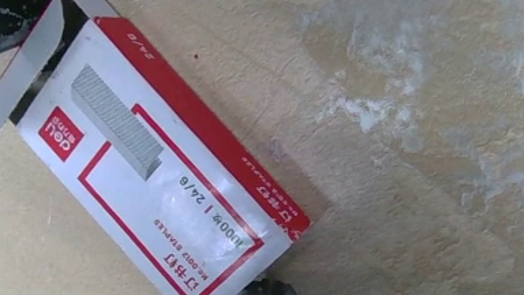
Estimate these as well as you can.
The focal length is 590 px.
What distance is the box from the camera at? Report lengths in millimetres.
Answer:
135
Can the hand, opened 70 millimeters, get around the box? Yes or no?
Answer:
yes
Let me know the length of the box. Report lengths in millimetres.
Answer:
76
